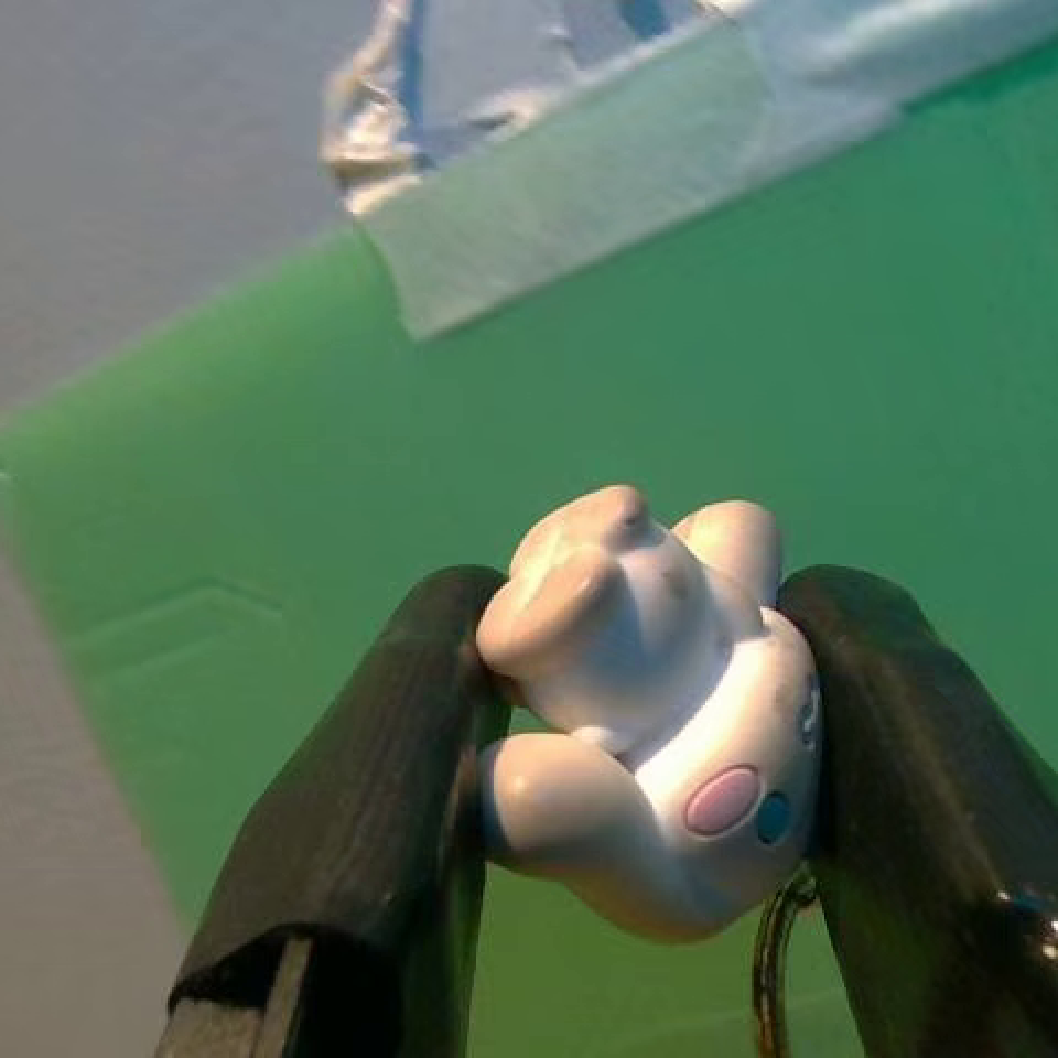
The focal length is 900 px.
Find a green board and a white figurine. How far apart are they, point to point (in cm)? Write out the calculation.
Green board: at (973, 347), depth: about 11.1 cm
White figurine: at (664, 799), depth: about 7.3 cm
Gap in the image plane: about 6.1 cm
Depth gap = 11.1 - 7.3 = 3.8 cm
Total distance = sqrt(gap in the image plane^2 + depth gap^2) = sqrt(6.1^2 + 3.8^2) = 7.2 cm
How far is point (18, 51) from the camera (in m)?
0.143
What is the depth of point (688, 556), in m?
0.081
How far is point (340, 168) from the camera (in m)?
0.129
